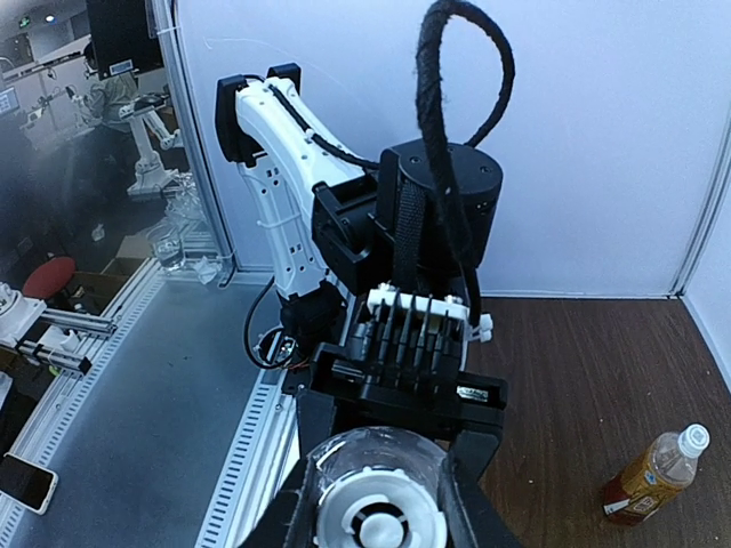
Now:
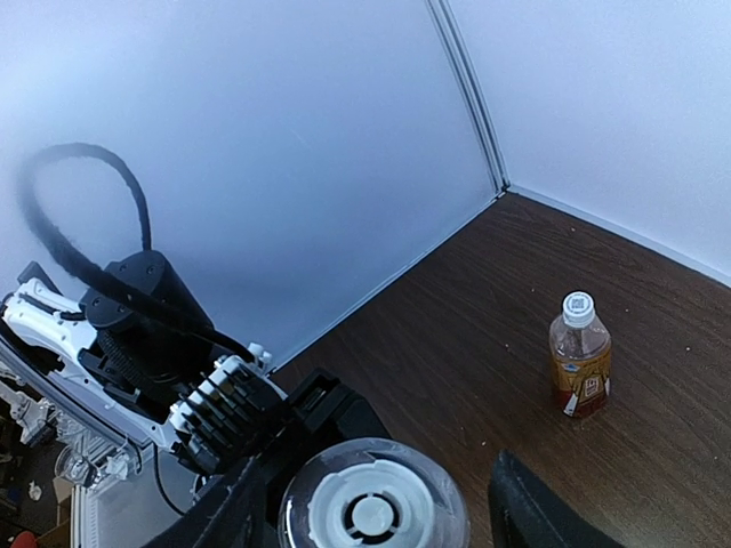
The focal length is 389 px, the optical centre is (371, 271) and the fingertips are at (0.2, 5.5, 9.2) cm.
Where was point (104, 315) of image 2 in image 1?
[420, 176]
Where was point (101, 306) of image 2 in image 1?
[417, 166]
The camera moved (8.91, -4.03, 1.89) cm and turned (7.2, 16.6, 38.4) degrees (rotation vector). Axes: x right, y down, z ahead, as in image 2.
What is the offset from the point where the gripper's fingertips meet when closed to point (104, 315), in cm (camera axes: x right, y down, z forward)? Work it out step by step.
Match in image 1: (420, 176)
Lens distortion: too large to triangulate
Depth: about 16.7 cm
Right of the camera: about -13.8 cm
Down from the camera: about 2.3 cm
Offset = (right, down, depth) - fingertips = (-13.8, 2.3, 16.7) - (0.2, 5.5, 9.2) = (-14.0, -3.2, 7.5) cm
Between the fingers? no
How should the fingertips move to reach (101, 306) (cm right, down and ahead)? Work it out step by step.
Match in image 1: (417, 166)
Lens distortion: too large to triangulate
Depth: about 17.3 cm
Right of the camera: about -14.5 cm
Down from the camera: about 1.9 cm
Offset = (right, down, depth) - fingertips = (-14.5, 1.9, 17.3) - (0.2, 5.5, 9.2) = (-14.7, -3.6, 8.1) cm
Between the fingers? no
